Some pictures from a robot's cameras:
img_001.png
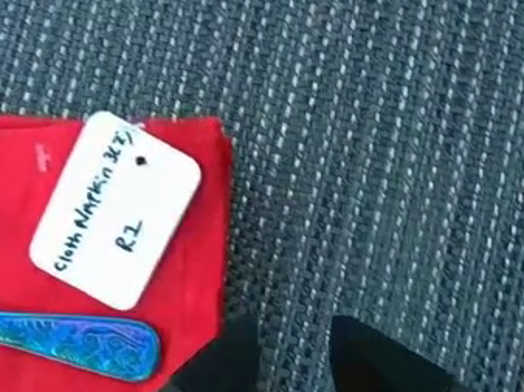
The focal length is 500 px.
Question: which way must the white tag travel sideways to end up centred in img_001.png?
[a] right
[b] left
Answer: [a] right

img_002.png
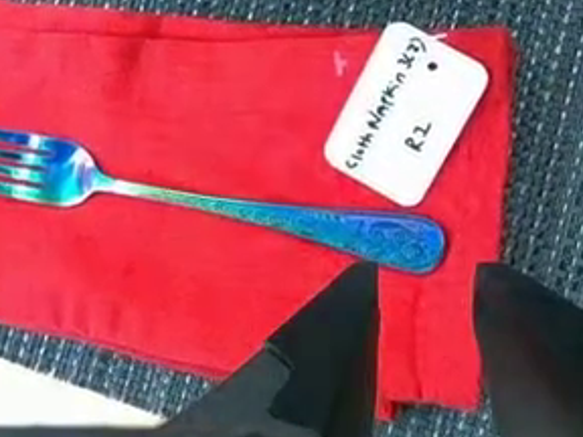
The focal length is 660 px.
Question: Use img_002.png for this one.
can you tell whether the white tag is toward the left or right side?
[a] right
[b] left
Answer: [a] right

